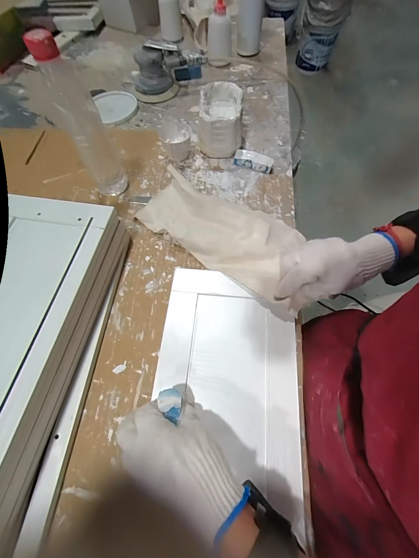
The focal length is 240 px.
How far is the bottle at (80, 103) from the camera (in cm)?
37.4
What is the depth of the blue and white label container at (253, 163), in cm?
47.4
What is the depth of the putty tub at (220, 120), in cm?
47.8
